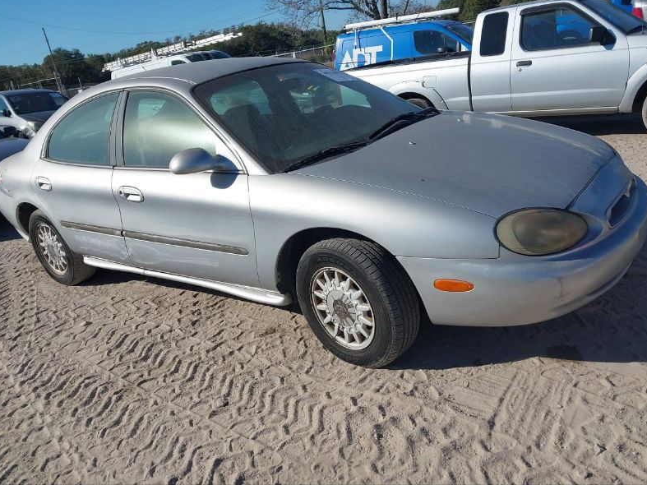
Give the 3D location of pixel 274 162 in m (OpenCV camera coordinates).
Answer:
(-0.28, -0.45, 3.15)

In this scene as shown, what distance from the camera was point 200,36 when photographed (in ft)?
177

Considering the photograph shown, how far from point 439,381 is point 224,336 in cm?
146

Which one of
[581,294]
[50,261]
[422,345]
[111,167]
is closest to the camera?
[581,294]

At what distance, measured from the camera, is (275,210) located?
3.00 m

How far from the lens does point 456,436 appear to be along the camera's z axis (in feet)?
8.07

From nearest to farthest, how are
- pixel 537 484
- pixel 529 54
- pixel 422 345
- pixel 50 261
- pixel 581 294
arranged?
pixel 537 484
pixel 581 294
pixel 422 345
pixel 50 261
pixel 529 54

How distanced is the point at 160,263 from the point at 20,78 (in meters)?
54.6

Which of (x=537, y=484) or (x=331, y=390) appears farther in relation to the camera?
(x=331, y=390)

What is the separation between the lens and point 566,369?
2.75 metres

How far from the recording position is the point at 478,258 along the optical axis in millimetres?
2523

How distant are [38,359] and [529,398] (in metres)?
3.09

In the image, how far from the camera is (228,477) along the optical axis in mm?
2484

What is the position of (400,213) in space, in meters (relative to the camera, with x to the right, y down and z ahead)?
(0.37, -0.14, 2.65)

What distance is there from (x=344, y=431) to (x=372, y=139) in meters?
1.72

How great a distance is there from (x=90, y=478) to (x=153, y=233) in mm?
1565

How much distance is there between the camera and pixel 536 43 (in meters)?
7.04

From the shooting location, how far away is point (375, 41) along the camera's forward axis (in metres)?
11.7

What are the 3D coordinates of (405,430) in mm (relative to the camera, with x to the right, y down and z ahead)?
(375, 857, 2549)

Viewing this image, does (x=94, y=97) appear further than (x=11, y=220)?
No

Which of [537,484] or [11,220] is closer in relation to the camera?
[537,484]

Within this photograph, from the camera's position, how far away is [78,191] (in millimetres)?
4083

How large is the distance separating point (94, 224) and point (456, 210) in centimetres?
273
